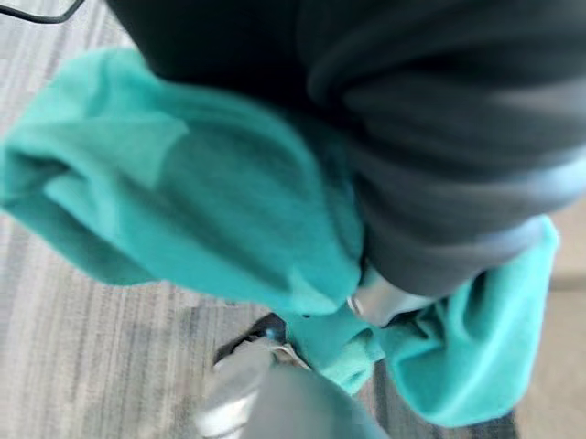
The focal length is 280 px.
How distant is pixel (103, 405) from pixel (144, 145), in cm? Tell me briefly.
The distance of pixel (144, 145) from pixel (103, 405) is about 64.3cm.

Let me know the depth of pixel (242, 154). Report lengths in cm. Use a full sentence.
From where the picture was taken, pixel (242, 154) is about 7.5cm away.

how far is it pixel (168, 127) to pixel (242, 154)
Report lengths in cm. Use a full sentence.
The vector from pixel (168, 127) to pixel (242, 154) has a length of 2.0cm.

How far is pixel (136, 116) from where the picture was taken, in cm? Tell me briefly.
In camera coordinates, pixel (136, 116) has a depth of 7.4cm.

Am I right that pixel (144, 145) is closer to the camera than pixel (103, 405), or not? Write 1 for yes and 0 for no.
1

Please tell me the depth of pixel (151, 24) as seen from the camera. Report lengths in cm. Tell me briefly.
Pixel (151, 24) appears at a camera distance of 6.0cm.

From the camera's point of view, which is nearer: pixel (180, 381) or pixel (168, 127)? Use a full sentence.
When pixel (180, 381) and pixel (168, 127) are compared by distance to the camera, the closer is pixel (168, 127).

